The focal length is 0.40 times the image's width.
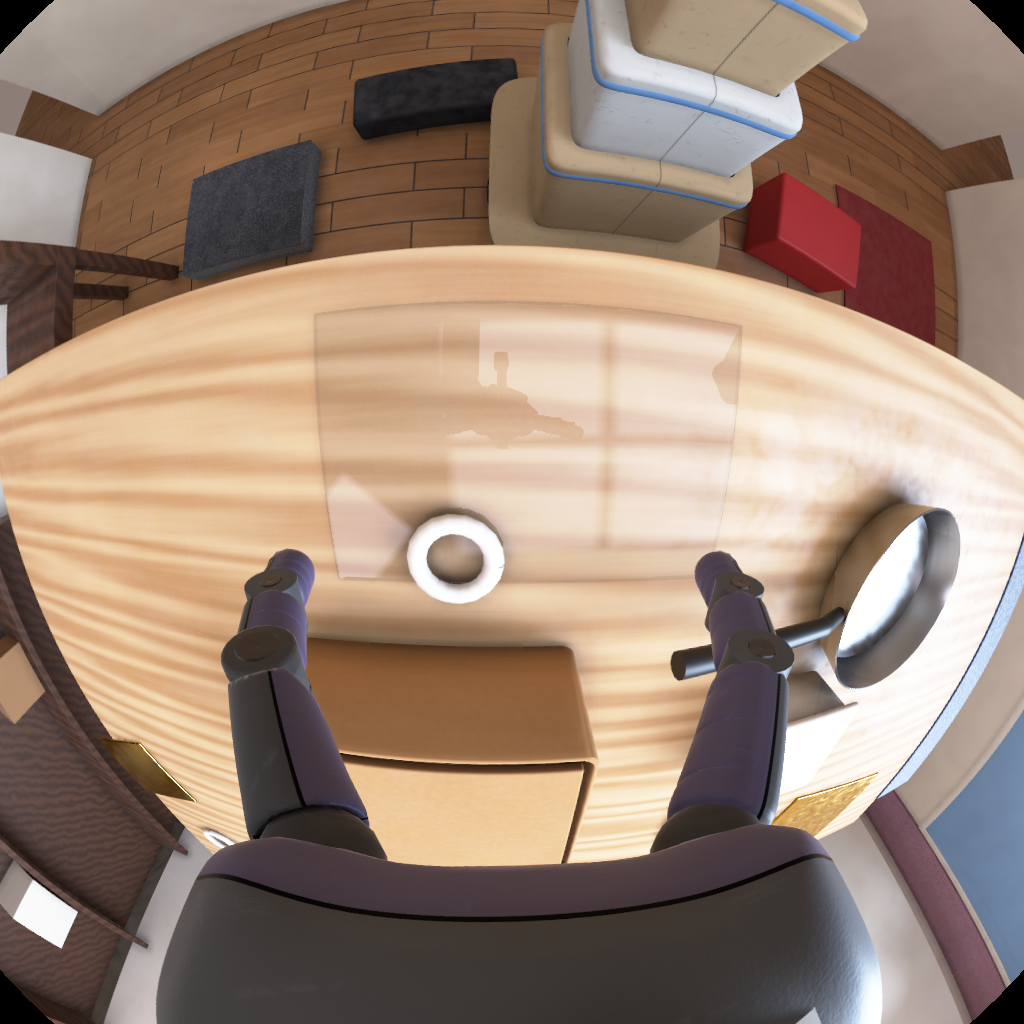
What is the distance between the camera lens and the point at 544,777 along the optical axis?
22.1 centimetres

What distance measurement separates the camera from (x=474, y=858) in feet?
0.86

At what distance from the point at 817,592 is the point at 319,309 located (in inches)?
19.48

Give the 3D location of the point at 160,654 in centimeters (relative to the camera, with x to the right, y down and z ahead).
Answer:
(-41.1, 16.7, 34.1)

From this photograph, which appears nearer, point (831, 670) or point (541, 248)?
point (541, 248)

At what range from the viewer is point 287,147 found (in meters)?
0.66

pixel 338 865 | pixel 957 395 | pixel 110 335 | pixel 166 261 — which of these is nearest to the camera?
pixel 338 865

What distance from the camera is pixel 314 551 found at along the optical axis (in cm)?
29.9

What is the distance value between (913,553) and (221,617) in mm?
744

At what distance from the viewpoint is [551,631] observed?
0.33 m

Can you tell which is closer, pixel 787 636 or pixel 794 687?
pixel 787 636

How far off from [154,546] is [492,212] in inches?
31.45

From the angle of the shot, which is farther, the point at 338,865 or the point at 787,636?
the point at 787,636

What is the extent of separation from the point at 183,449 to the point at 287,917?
0.36m

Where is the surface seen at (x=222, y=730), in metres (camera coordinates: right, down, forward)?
(-0.365, 0.276, 0.382)

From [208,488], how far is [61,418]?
245 mm

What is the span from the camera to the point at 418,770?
0.22 m

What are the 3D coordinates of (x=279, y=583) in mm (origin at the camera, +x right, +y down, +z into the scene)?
(-68, 21, 106)

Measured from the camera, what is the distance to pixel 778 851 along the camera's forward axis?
0.093ft

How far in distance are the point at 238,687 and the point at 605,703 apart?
360mm

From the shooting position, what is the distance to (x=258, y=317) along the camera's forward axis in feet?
0.77

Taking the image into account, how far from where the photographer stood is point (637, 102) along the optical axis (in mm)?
283

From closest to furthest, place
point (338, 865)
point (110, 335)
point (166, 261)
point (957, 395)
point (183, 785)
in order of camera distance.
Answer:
point (338, 865) → point (110, 335) → point (957, 395) → point (183, 785) → point (166, 261)
